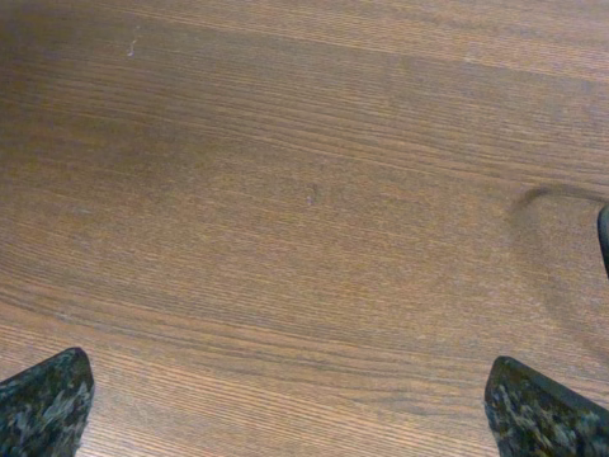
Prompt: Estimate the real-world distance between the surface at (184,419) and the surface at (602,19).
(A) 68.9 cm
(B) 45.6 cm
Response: B

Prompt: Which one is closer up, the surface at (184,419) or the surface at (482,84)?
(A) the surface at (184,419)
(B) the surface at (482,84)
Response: A

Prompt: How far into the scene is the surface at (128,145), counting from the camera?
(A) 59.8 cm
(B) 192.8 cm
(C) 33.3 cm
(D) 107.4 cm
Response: C

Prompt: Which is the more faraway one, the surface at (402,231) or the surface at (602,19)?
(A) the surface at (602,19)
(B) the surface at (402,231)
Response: A

